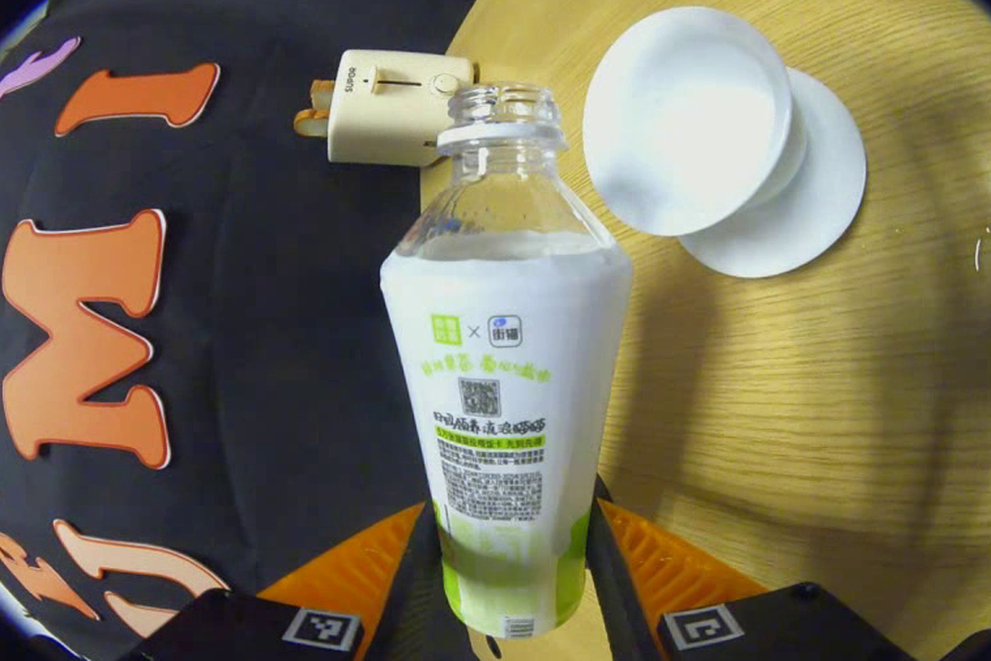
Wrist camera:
the bottle width: 0.051 metres
camera proximity the white saucer @ (782, 231) vs the bottle: The bottle
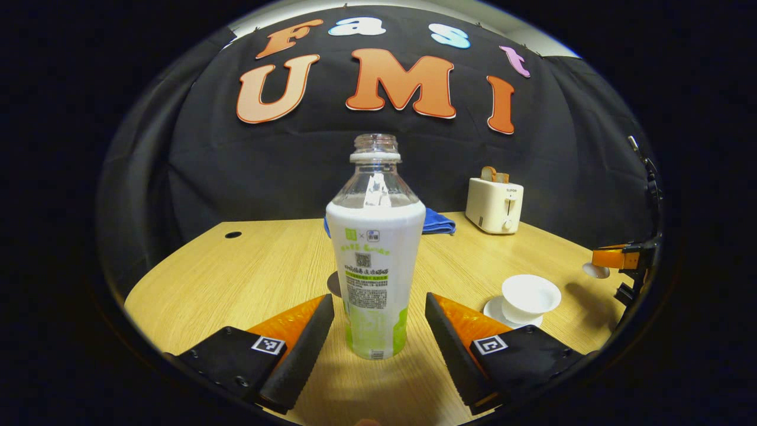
camera proximity the blue cloth @ (437, 225) vs the bottle: The bottle
